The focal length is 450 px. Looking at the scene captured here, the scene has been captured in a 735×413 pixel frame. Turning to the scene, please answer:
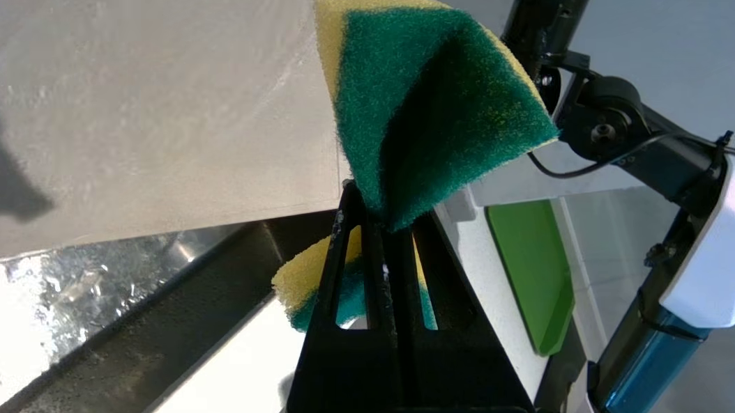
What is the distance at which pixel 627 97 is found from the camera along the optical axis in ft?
1.352

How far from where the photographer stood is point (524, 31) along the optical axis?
15.91 inches

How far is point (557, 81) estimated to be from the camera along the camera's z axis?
41.2cm

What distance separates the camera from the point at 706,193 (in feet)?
1.356

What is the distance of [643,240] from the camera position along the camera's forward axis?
1072 millimetres

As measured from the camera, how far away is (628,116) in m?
0.409

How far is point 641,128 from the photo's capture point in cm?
40.8

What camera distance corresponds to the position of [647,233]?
3.497ft
